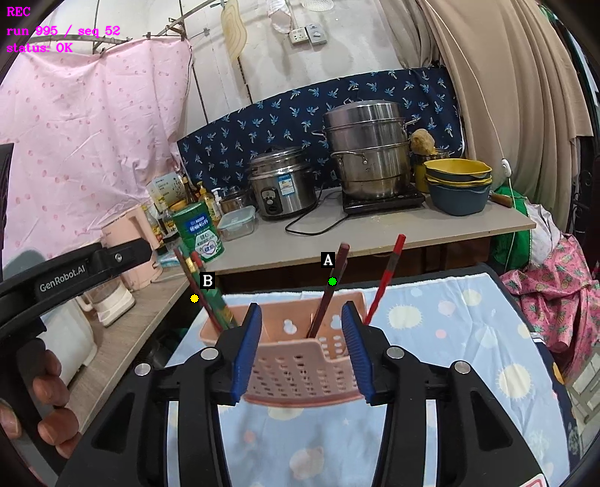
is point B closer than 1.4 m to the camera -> yes
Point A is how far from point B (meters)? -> 0.669
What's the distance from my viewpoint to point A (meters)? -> 0.183
